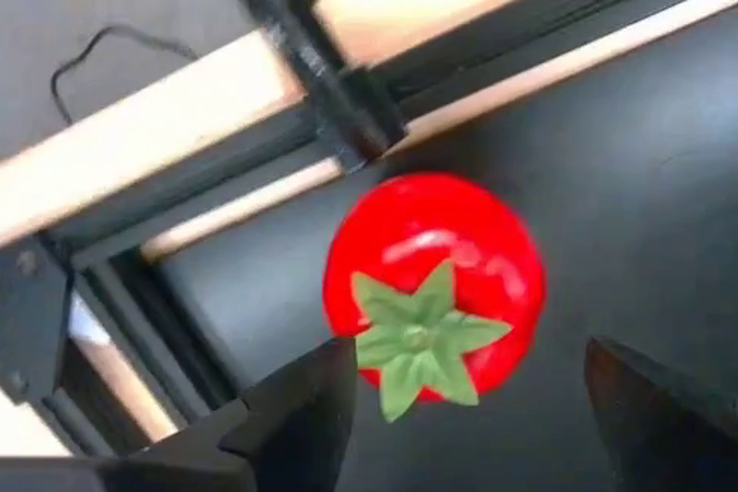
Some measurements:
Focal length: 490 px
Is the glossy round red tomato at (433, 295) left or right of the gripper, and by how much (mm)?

Left by 10 millimeters.

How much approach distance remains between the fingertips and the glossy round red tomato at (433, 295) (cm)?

1.4 centimeters.

